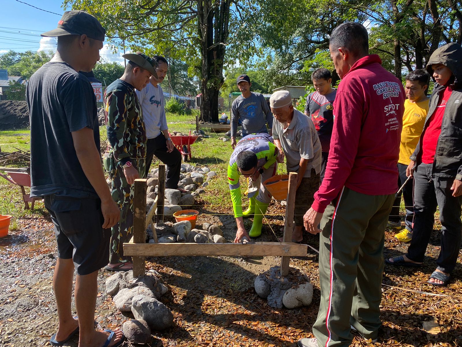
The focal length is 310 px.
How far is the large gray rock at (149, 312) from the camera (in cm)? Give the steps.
Edge pixels: (132, 299), (172, 325)
Physical span ≈ 36.8 cm
Span in pixels = √((172 − 132)² + (325 − 299)²) = 48 px
Depth = focal length × physical span ÷ span in pixels = 310 × 36.8 ÷ 48 = 237.7 cm
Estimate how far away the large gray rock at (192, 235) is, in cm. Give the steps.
Edge pixels: (194, 229), (189, 242)
Physical span ≈ 17.1 cm
Span in pixels = √((194 − 189)² + (242 − 229)²) = 14 px
Depth = focal length × physical span ÷ span in pixels = 310 × 17.1 ÷ 14 = 378.6 cm
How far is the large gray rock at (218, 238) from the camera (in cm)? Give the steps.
Edge pixels: (212, 239), (225, 239)
Physical span ≈ 16.1 cm
Span in pixels = 225 − 212 = 13 px
Depth = focal length × physical span ÷ span in pixels = 310 × 16.1 ÷ 13 = 383.9 cm
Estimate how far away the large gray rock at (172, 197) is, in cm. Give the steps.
Edge pixels: (164, 195), (181, 195)
Physical span ≈ 26.4 cm
Span in pixels = 181 − 164 = 17 px
Depth = focal length × physical span ÷ span in pixels = 310 × 26.4 ÷ 17 = 481.4 cm
